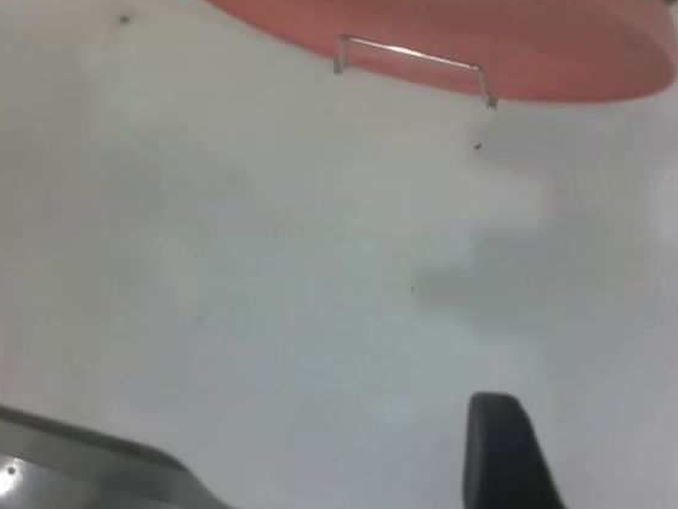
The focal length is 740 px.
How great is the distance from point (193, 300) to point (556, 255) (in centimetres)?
20.5

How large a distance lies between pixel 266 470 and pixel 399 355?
107mm

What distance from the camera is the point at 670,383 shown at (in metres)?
0.40

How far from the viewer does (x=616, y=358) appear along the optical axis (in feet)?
1.32

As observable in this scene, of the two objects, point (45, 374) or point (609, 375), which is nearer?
point (609, 375)

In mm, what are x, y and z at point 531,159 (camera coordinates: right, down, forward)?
(102, -50, 395)

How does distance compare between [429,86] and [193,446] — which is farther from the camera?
[193,446]

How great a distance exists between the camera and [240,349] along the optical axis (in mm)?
428

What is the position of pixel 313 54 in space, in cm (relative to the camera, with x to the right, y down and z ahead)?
(-1.4, -10.8, 40.1)

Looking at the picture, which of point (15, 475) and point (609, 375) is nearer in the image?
point (609, 375)

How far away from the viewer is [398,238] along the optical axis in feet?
1.34

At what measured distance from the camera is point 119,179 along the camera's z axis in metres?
0.42

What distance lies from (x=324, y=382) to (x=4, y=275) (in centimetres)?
20.1

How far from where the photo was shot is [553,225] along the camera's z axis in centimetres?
39.8

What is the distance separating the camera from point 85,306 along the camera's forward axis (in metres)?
0.44

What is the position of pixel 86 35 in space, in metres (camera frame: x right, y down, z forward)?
(-0.141, -0.122, 0.414)

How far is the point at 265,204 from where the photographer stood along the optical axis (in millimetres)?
415

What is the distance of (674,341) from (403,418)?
151 mm

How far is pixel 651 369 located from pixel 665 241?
7.0cm

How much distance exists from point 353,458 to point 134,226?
18.5 cm

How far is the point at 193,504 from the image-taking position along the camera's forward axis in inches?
17.49
